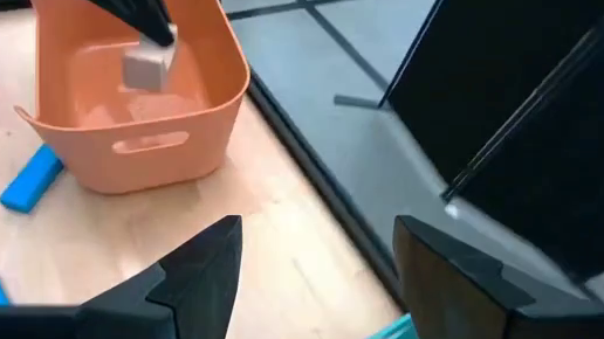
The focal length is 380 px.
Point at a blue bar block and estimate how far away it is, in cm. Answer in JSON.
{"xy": [20, 196], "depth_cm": 34.2}
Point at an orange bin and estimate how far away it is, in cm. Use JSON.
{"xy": [124, 152], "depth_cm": 31.2}
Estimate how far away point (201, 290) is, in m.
0.070
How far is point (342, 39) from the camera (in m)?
2.030
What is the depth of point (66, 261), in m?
0.329
